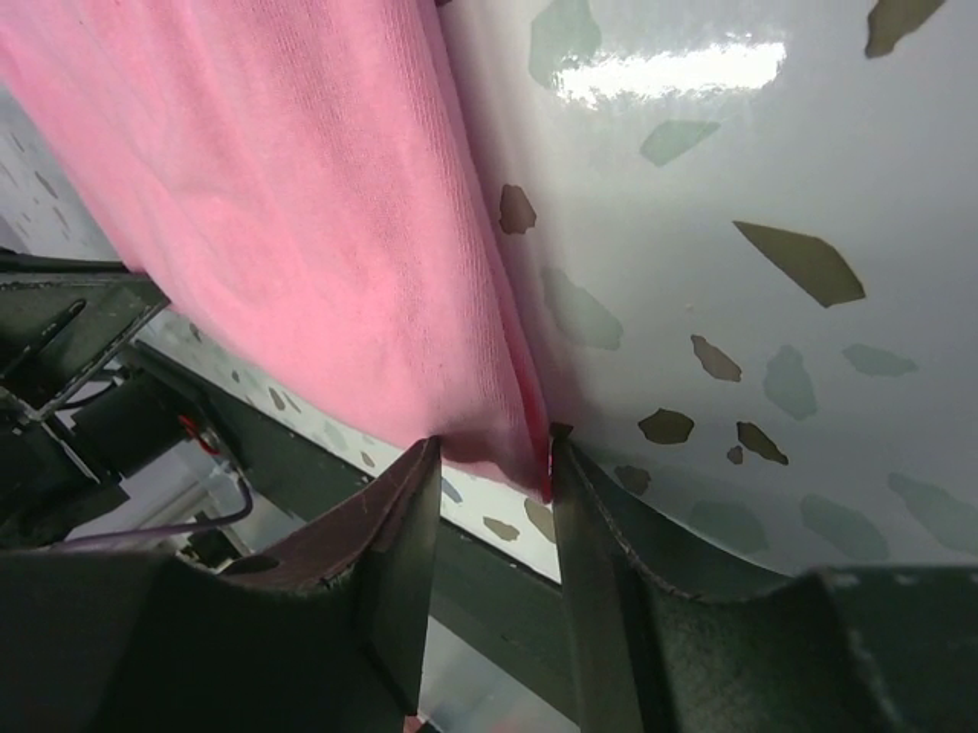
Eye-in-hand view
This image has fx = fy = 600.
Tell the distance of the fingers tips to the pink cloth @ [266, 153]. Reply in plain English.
The gap between the jaw tips and the pink cloth @ [266, 153] is about 84 millimetres.

